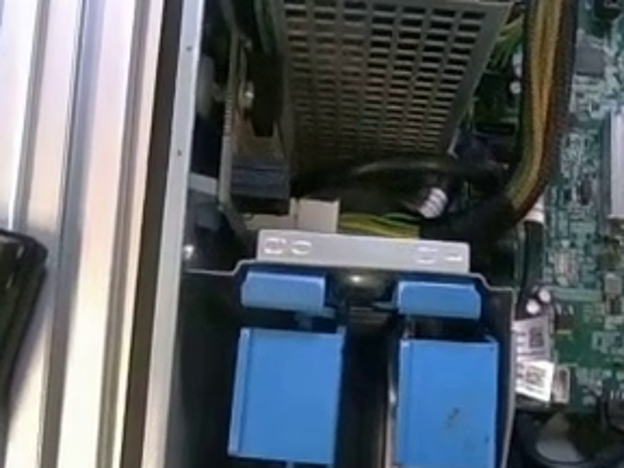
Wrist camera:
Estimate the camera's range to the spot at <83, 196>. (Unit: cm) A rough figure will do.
35
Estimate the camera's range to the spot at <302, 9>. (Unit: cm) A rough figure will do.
19
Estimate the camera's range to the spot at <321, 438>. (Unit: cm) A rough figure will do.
17
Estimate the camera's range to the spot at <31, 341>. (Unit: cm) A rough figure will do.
33
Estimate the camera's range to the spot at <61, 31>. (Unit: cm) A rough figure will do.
36
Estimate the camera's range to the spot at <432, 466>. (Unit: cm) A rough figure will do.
17
